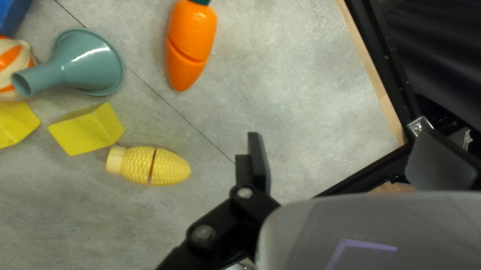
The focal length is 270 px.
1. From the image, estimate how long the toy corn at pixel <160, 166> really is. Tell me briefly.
Around 7.7 centimetres long.
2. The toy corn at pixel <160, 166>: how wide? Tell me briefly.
Roughly 3.5 centimetres.
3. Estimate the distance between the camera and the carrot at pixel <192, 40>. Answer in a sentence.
I'd say 18.9 centimetres.
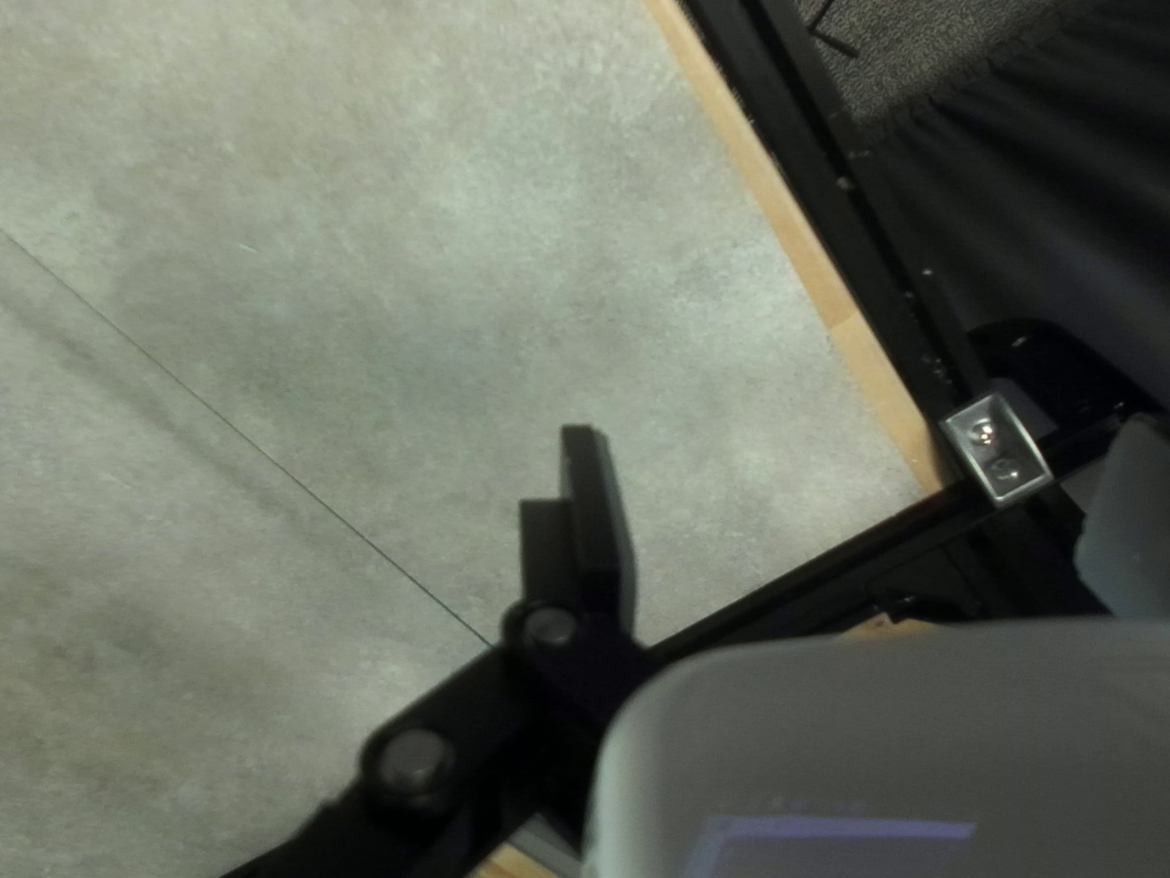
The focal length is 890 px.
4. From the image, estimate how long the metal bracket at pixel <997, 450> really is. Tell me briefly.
Around 3.4 centimetres long.
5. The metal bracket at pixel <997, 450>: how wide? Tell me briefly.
Roughly 2.1 centimetres.
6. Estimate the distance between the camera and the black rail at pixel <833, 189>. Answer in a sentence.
I'd say 24.3 centimetres.
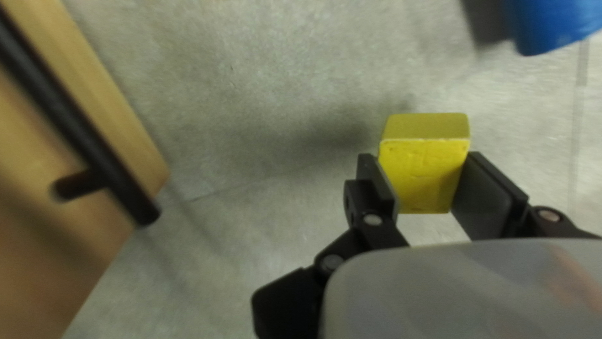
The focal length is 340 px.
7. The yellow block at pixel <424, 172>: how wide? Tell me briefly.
Roughly 3.5 centimetres.
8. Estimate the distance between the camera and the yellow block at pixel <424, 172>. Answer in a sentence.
I'd say 14.5 centimetres.
